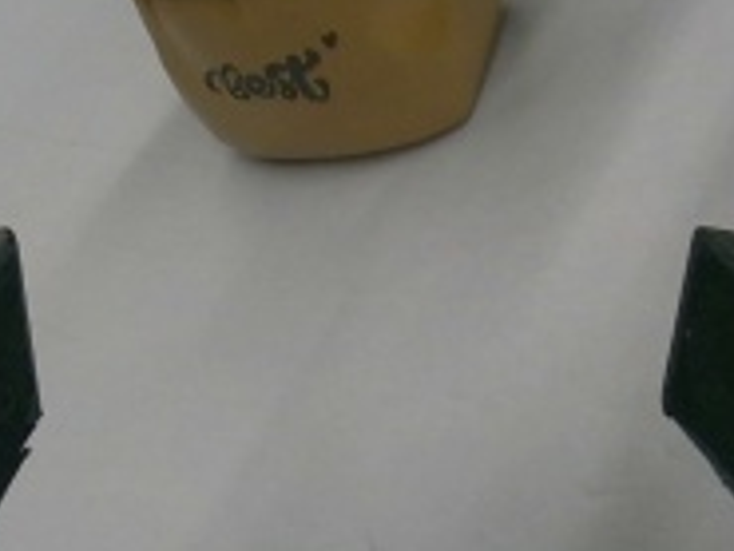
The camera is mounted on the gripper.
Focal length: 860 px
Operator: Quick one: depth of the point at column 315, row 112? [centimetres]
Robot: 20.0 centimetres
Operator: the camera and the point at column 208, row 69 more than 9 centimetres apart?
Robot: Yep
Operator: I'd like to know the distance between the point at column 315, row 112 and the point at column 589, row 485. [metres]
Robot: 0.103 metres
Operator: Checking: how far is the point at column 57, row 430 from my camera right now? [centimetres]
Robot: 20.6 centimetres
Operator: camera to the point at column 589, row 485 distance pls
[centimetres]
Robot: 14.6 centimetres
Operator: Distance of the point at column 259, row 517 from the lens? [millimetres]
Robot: 168 millimetres
